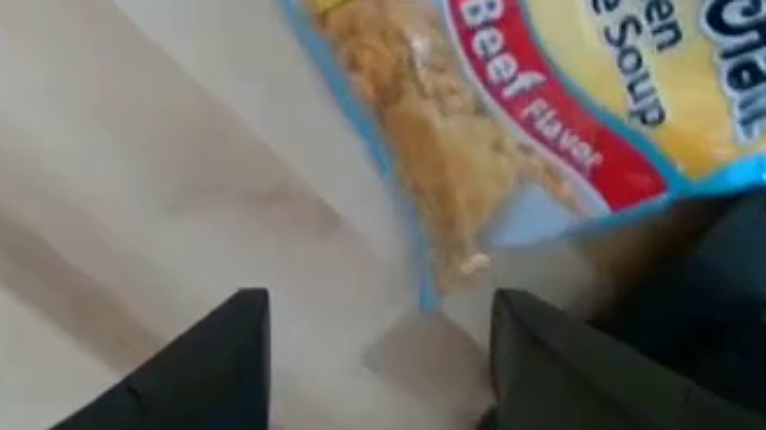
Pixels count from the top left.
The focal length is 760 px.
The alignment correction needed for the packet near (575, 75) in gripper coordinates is 4.8 centimetres to the right and 2.1 centimetres up.
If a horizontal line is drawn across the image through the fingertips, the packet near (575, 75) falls above it.
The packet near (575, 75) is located 9.1 centimetres from the end effector's fingertips.
